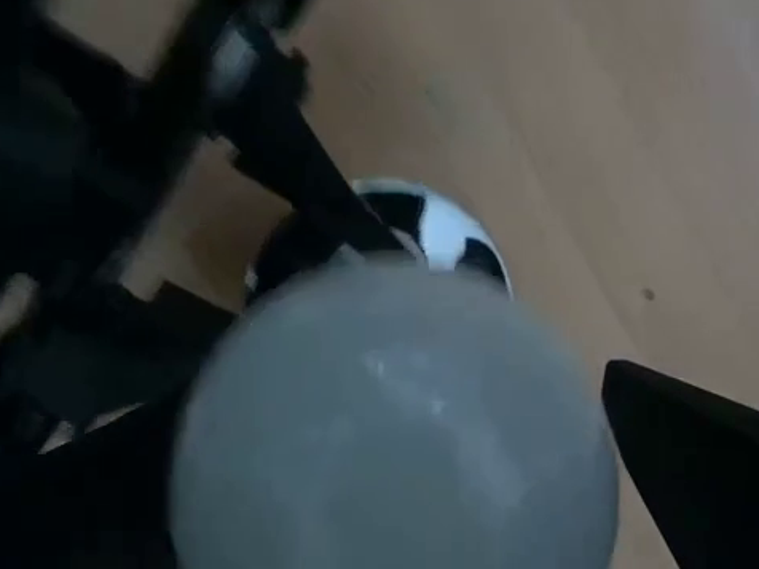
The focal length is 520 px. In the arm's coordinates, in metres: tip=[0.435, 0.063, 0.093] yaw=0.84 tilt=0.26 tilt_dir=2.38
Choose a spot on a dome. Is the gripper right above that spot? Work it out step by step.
Dome: pixel (394, 418)
Where the gripper would land: (432, 373)
Offset right in the image ≈ -0.010 m
Offset up in the image ≈ 0.006 m (as if seen from straight overhead; perspective puts the point's pixel below the landing spot)
Image right, in the arm's axes = (cos(yaw), sin(yaw)) = (cos(0.84), sin(0.84)) = (0.667, 0.745)
Image up, in the arm's axes = (-sin(yaw), cos(yaw)) = (-0.745, 0.667)
Move = offset right * image right + offset up * image up = -0.010 * (0.667, 0.745) + 0.006 * (-0.745, 0.667) = (-0.011, -0.003) m
Target = tip + move = (0.435, 0.063) + (-0.011, -0.003) = (0.424, 0.060) m
Length of the move = sqrt((-0.011)^2 + (-0.003)^2) = 0.011 m
Lined up (within 0.02 m)? 0.011 < 0.02, so yes
